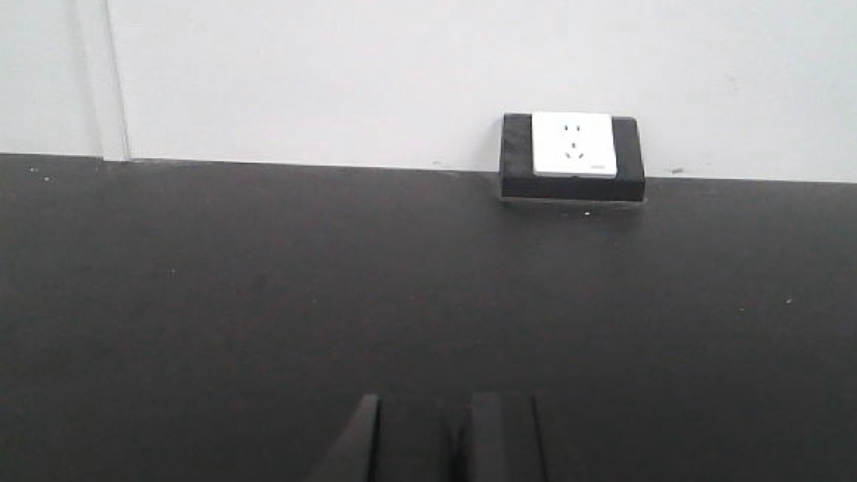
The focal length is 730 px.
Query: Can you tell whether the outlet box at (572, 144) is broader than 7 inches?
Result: nope
